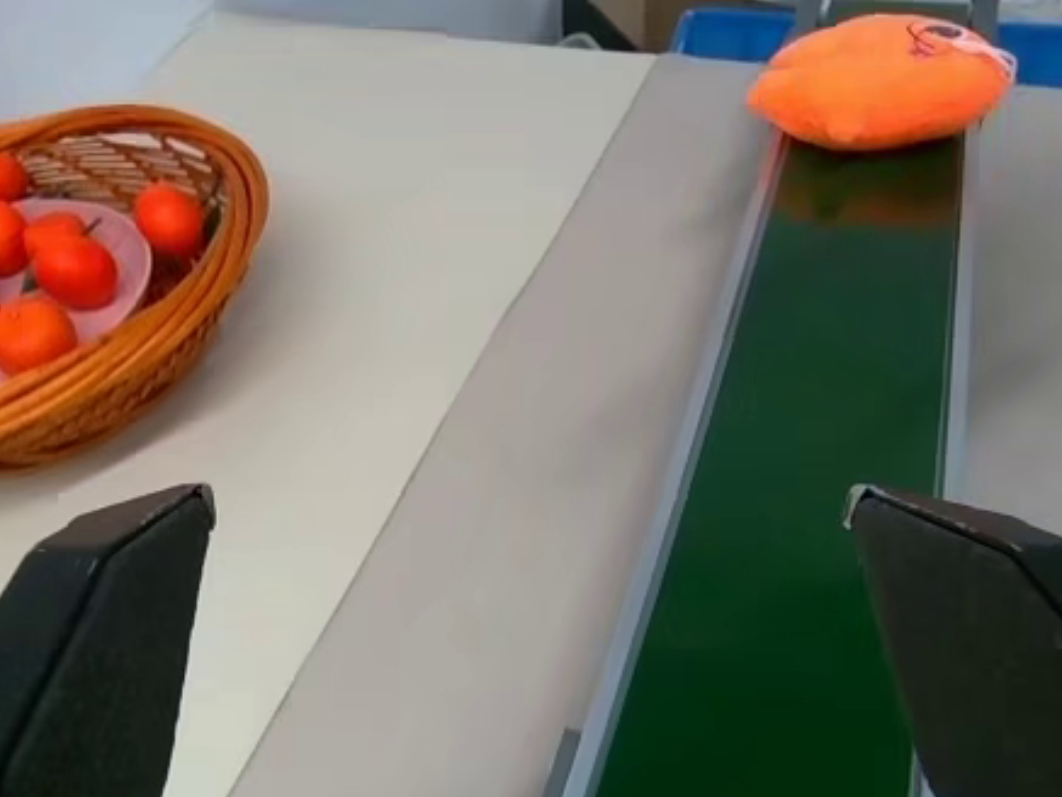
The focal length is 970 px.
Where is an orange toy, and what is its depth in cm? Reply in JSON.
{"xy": [888, 78], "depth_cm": 43.9}
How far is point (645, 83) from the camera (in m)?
0.629
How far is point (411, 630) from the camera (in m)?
0.361
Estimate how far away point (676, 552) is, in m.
0.310
